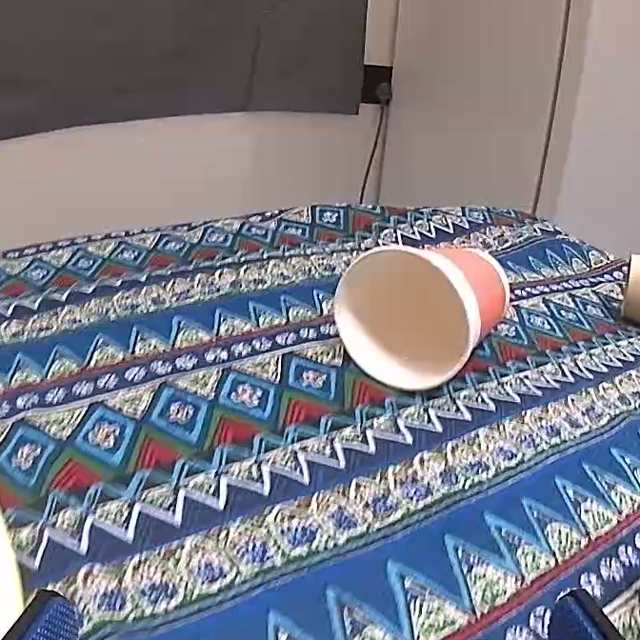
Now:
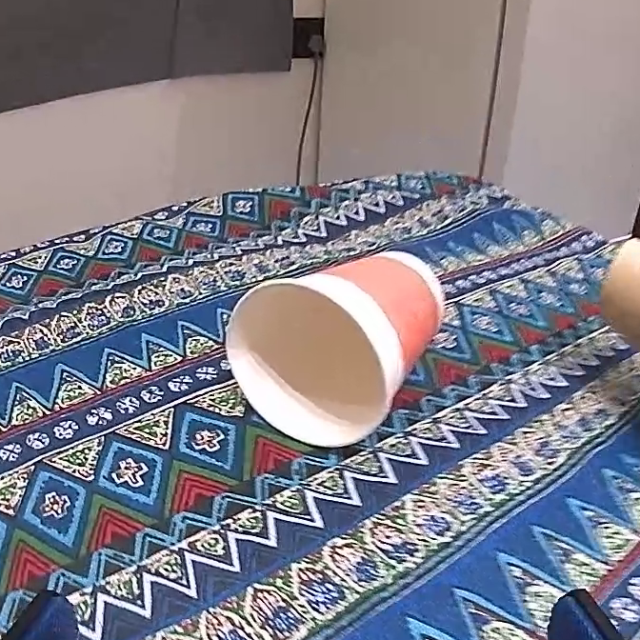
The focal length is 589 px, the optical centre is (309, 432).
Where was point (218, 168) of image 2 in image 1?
[290, 196]
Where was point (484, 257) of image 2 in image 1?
[538, 275]
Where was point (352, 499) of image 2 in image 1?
[437, 428]
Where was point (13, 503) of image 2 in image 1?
[140, 409]
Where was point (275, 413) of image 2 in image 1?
[371, 363]
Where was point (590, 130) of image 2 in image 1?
[635, 184]
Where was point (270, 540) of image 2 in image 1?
[369, 449]
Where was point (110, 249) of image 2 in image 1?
[213, 238]
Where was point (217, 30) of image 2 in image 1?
[293, 69]
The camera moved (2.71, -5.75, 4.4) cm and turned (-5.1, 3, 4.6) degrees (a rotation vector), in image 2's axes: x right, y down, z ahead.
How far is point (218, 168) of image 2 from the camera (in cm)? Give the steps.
Same point in image 1: (290, 196)
Lens distortion: too large to triangulate
Depth ≈ 108.0 cm
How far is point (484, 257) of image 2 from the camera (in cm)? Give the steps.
Same point in image 1: (538, 275)
Lens distortion: too large to triangulate
Depth ≈ 41.0 cm
